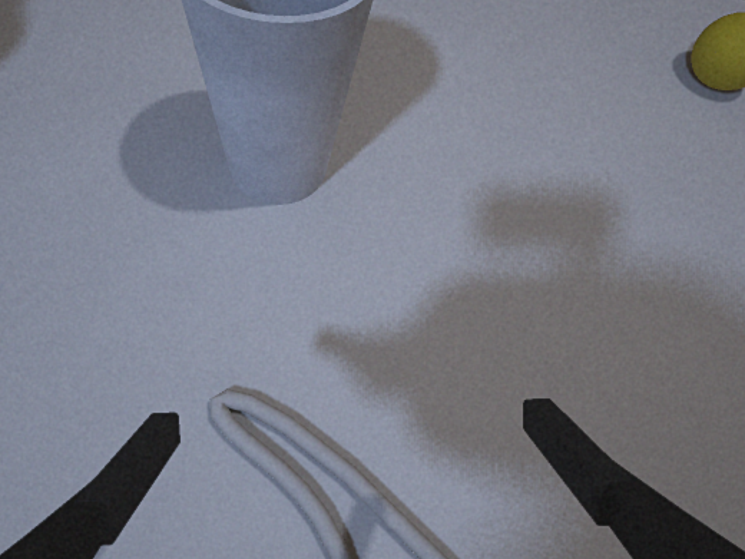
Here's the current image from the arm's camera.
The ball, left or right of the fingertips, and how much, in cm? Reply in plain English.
Something like 21.4 cm right.
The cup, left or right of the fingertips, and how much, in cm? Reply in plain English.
Something like 2.3 cm left.
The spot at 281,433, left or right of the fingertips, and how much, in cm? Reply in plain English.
Something like 2.5 cm left.
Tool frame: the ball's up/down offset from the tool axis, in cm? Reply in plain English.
Move 12.9 cm up.
